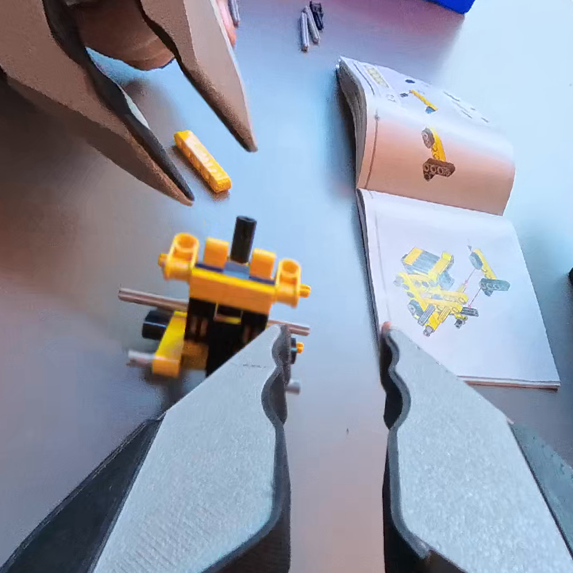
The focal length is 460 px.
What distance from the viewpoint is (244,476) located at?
0.256ft

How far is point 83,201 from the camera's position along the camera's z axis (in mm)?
227

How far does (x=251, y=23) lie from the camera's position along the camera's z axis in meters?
0.353

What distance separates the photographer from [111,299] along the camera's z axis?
0.199 m

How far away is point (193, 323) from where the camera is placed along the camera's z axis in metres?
0.154

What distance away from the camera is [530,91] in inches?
16.11

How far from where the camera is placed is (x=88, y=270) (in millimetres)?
206

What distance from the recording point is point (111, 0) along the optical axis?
220 millimetres

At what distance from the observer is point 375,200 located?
0.884 ft
